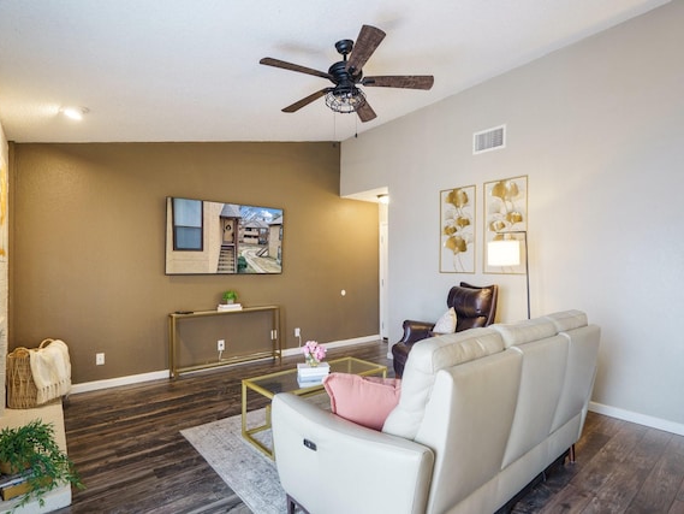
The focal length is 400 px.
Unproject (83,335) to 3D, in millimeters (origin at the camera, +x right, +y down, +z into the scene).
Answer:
(-2582, 782, 4111)

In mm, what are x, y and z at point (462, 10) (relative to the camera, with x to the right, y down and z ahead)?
(832, -1701, 2731)

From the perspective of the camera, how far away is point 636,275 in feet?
10.3

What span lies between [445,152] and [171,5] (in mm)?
3249

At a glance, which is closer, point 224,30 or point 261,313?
point 224,30

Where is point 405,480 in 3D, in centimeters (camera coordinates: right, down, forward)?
(22, 77, 137)

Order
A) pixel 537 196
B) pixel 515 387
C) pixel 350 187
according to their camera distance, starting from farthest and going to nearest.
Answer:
pixel 350 187, pixel 537 196, pixel 515 387

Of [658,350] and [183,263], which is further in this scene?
[183,263]

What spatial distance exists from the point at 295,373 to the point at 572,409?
199 centimetres

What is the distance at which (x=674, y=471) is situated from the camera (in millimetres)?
2408

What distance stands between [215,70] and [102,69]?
0.71 m

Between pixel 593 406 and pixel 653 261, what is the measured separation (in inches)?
52.4

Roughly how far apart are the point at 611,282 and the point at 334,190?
12.5 ft

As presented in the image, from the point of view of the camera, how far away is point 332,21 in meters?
2.58

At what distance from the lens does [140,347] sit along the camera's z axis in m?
4.43

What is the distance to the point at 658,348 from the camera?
302 centimetres

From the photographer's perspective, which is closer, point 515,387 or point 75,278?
point 515,387

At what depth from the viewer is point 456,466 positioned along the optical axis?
1.49 meters

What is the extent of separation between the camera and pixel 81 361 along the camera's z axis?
408cm

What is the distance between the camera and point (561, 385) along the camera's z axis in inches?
81.9

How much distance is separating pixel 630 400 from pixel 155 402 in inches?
162

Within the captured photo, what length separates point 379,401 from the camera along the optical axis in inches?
68.8

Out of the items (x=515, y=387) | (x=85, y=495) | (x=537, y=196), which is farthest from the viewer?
(x=537, y=196)
